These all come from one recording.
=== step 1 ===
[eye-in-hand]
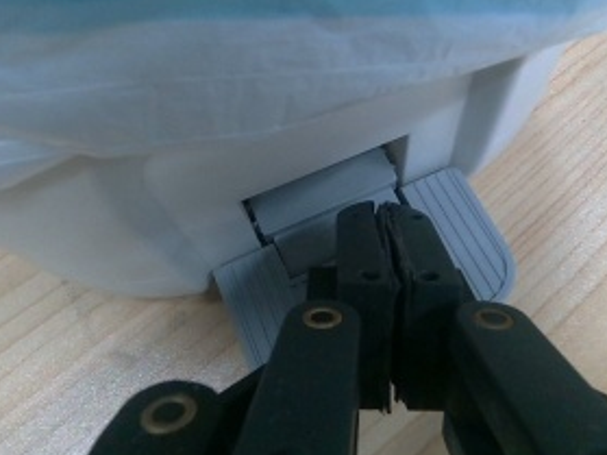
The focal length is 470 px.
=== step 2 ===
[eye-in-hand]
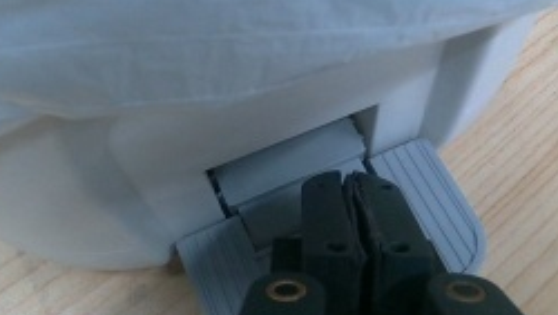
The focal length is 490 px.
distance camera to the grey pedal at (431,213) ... 4.5 in
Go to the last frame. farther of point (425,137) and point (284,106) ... point (425,137)
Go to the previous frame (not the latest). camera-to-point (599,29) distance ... 2.5 in
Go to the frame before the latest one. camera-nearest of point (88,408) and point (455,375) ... point (455,375)
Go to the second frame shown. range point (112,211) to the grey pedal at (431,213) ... 2.8 in
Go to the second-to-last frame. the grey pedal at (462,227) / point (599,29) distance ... 2.4 in
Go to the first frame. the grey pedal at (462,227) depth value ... 4.7 in
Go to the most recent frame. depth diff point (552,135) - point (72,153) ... 2.6 in
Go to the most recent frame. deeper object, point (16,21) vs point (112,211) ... point (112,211)
